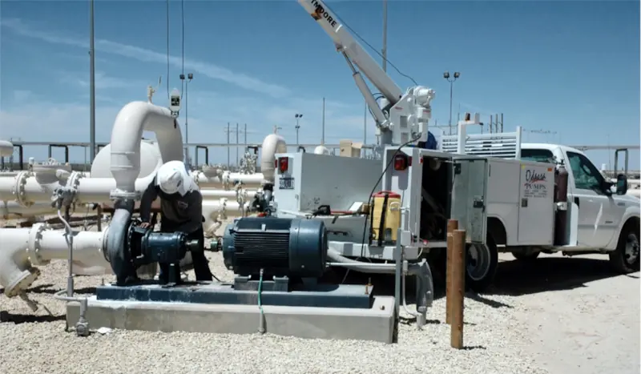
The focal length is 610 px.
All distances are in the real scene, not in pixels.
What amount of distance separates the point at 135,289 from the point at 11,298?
2.46m

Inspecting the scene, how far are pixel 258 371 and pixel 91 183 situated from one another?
14.1 feet

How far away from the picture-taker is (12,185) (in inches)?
339

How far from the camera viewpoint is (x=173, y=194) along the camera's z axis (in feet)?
23.6

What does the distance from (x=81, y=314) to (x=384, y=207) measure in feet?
11.2

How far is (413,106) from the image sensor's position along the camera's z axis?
32.1ft

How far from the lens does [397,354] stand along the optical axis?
5.57 metres

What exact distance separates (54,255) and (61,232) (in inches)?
10.8

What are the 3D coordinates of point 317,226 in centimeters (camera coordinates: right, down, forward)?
(-3, 40, 625)

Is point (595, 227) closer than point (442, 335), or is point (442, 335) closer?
point (442, 335)

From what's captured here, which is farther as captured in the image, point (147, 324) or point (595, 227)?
point (595, 227)

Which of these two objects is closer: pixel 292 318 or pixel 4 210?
pixel 292 318

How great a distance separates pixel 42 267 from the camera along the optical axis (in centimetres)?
988

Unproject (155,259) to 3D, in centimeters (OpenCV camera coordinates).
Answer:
(-173, 76, 643)

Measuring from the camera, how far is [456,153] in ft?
29.6

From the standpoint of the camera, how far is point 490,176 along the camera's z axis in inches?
322

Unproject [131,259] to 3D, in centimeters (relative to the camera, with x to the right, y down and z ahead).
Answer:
(-202, 77, 656)

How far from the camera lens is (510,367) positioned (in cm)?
545

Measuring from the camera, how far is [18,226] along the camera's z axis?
50.6ft

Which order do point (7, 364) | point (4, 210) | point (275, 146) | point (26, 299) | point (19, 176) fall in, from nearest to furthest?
point (7, 364), point (26, 299), point (19, 176), point (4, 210), point (275, 146)

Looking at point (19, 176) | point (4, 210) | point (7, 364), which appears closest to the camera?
point (7, 364)

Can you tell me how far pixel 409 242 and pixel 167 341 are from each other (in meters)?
2.76

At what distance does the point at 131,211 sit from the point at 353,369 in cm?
325
